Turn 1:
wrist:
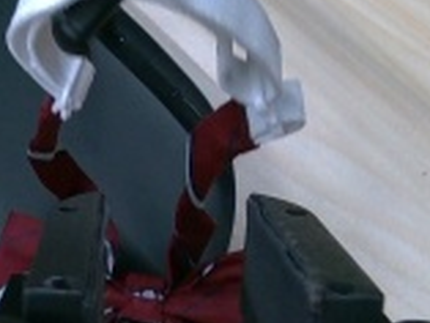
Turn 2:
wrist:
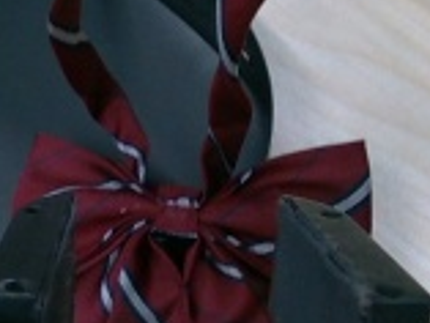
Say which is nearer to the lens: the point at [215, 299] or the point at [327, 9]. point at [215, 299]
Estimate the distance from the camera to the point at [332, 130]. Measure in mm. 262
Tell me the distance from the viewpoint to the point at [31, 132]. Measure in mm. 267
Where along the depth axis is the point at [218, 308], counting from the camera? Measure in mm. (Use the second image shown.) 206
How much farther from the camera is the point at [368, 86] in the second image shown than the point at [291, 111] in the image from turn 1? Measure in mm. 132
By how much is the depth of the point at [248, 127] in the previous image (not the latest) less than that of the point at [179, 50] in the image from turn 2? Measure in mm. 134
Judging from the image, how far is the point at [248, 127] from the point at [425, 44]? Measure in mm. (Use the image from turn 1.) 186
